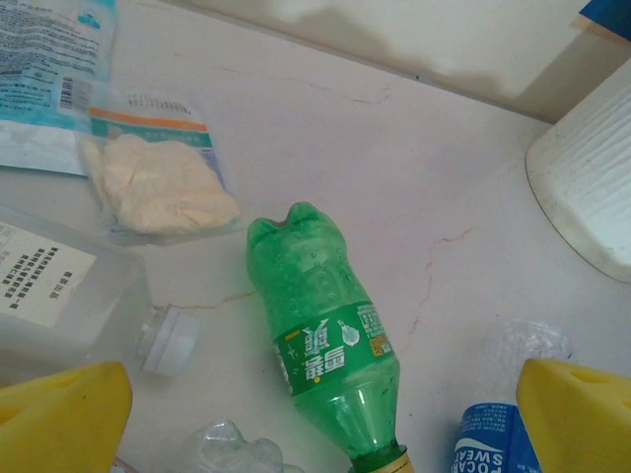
closer to camera (the spot at 611,230 vs the spot at 456,98): The spot at 611,230.
deeper object, the table at 394,147 vs the loose cap at 168,340: The table.
the spot at 92,107 to the green bottle at 325,336 dist: 0.207 m.
